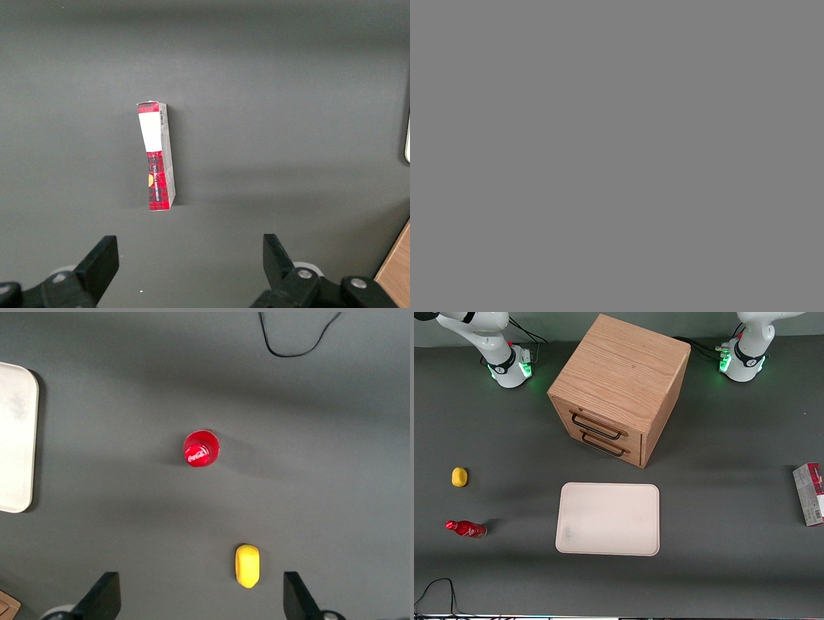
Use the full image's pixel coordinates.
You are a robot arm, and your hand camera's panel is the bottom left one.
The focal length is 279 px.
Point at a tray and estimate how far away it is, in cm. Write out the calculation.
Location: (7, 446)
Endpoints: (10, 364), (10, 512)
Apparent span = 512 − 364 = 148 px
Real span ≈ 27.0 cm
Depth = focal length × real span ÷ apparent span = 279 × 27.0 ÷ 148 = 50.9 cm
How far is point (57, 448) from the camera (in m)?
0.506
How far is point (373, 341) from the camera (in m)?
0.462
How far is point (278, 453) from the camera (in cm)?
50.3
